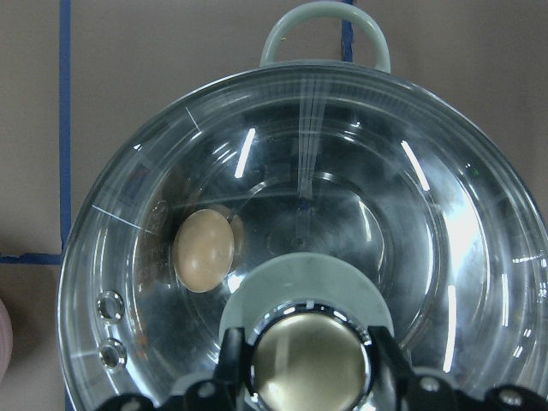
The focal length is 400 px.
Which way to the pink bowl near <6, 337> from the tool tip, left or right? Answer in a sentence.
To grasp the pink bowl near <6, 337>, the jaws have to slide left.
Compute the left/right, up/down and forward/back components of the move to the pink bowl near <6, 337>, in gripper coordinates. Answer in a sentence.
The fingertips will meet the pink bowl near <6, 337> after a gripper-frame move of 23.0 centimeters left, 6.3 centimeters down and 15.3 centimeters forward.
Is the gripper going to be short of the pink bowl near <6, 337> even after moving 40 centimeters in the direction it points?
No.
